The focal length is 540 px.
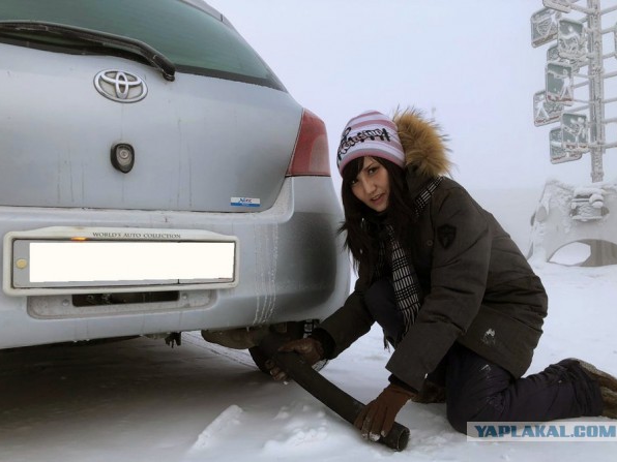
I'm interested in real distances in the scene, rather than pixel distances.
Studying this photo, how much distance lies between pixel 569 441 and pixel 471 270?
0.55m

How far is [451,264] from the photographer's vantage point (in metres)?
1.42

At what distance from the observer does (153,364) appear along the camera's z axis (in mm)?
2397

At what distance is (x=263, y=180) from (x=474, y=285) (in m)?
0.65

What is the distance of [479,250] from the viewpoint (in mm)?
1429

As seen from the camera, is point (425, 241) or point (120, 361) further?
point (120, 361)

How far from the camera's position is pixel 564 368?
1613 millimetres

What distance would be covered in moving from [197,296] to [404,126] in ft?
2.54

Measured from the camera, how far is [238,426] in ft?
5.05

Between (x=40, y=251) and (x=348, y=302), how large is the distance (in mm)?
951

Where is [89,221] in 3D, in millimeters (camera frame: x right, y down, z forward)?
(-505, -22, 1244)

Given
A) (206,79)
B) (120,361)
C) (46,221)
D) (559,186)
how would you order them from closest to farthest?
(46,221)
(206,79)
(120,361)
(559,186)

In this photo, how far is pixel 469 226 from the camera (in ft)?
4.74

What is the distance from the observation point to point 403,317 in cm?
165

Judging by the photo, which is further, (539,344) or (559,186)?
(559,186)

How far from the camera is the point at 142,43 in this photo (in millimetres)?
1397

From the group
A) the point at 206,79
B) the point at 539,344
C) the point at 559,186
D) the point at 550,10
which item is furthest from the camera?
the point at 550,10

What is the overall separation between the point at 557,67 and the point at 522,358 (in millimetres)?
10437

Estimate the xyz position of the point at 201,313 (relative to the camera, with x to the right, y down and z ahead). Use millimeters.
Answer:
(-278, 215, 1397)

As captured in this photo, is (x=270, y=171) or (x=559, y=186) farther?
(x=559, y=186)

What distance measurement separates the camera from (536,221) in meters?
8.63

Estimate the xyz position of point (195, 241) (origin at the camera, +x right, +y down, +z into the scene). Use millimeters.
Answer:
(-287, 26, 1361)

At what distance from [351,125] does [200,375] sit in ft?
3.98
